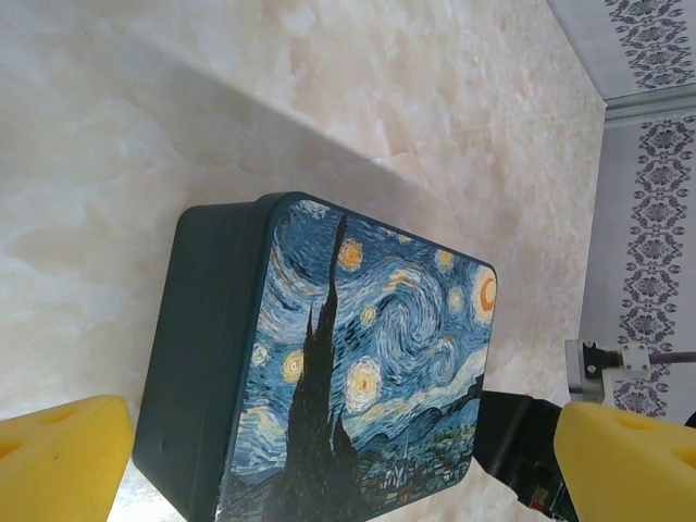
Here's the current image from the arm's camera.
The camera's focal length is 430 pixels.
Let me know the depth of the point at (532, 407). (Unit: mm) Its depth is about 292 millimetres.
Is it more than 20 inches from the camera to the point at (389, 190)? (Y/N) N
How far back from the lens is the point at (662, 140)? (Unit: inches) Maybe 26.7 inches.
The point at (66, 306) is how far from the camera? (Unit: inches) It's 6.5 inches away.
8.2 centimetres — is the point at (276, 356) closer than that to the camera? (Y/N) N
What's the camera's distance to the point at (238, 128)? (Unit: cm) Maybe 21.3 centimetres.
